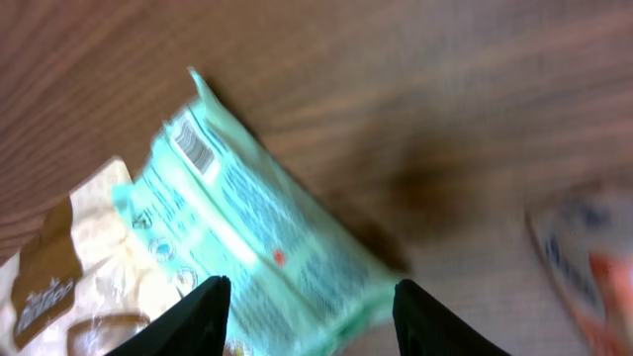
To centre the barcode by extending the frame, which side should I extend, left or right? left
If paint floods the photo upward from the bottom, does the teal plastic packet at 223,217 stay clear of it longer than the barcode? no
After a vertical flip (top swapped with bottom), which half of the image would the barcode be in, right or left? left
